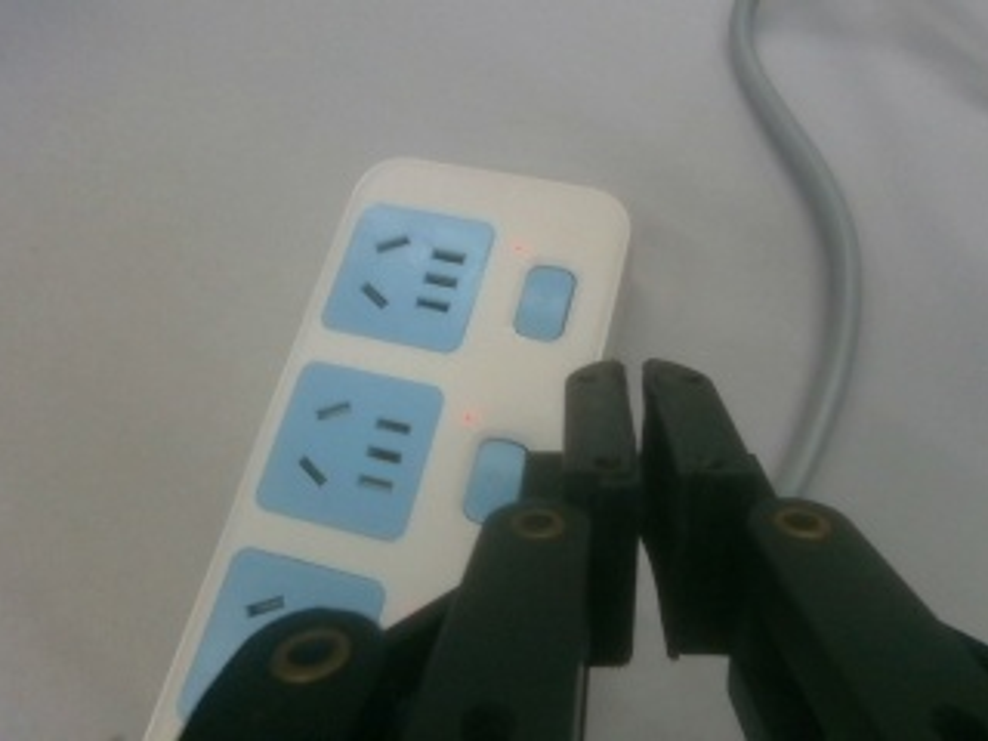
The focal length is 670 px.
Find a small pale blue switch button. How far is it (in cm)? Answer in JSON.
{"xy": [548, 285], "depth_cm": 15.4}
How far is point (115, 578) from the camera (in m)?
0.168
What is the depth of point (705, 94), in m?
0.203
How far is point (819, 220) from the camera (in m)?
0.186
